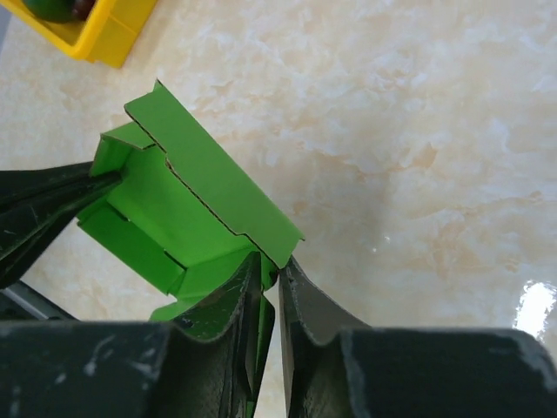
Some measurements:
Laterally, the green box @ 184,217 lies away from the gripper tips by 51 mm to the left.
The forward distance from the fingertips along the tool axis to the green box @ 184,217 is 46 mm.
